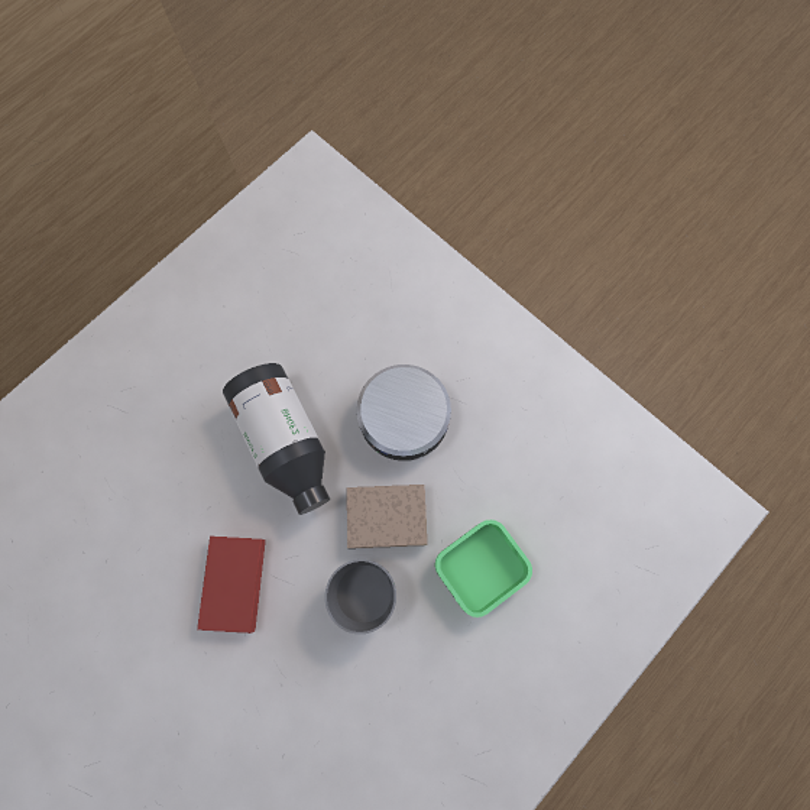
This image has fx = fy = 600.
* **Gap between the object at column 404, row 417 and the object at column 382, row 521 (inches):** 0.9
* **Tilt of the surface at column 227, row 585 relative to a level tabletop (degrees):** 0
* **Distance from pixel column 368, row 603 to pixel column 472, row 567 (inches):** 3.8
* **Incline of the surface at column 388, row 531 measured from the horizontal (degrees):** 0
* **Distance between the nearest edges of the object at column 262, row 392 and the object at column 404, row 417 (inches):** 1.5
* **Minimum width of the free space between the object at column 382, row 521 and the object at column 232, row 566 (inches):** 3.0
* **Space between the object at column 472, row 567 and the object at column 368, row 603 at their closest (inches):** 1.5
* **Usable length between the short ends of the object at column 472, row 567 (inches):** 2.5
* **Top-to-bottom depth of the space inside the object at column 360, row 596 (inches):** 1.6
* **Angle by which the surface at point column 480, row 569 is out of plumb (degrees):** 90
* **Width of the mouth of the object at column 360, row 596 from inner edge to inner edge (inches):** 2.2
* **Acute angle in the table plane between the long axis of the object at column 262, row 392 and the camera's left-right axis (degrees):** 62
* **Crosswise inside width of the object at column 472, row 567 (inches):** 2.2
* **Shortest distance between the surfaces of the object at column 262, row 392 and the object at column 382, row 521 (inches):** 0.6
